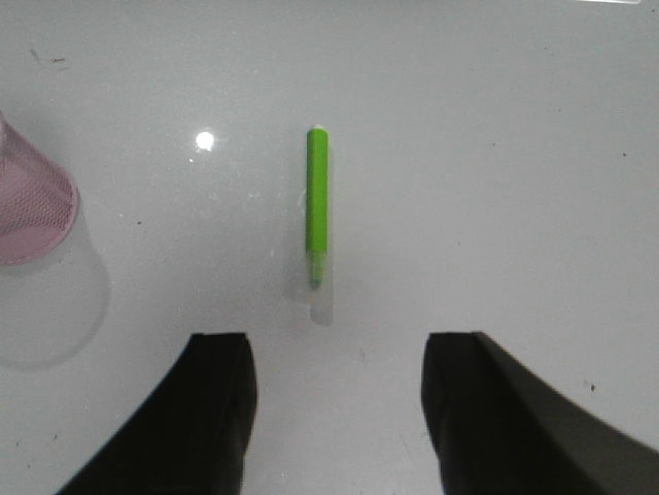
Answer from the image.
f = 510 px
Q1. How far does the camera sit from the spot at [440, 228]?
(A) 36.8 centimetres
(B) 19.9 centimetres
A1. (A) 36.8 centimetres

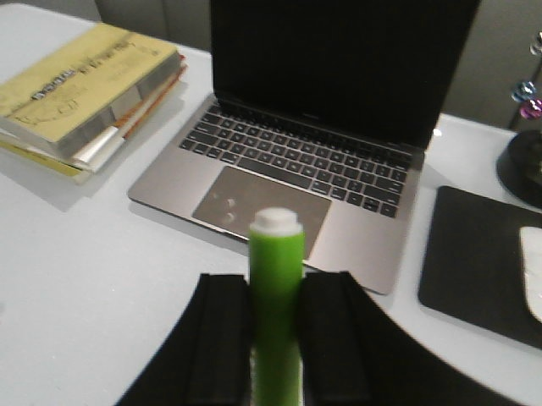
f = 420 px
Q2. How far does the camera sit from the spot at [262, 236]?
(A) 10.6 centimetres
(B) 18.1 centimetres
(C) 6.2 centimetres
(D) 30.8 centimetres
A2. (A) 10.6 centimetres

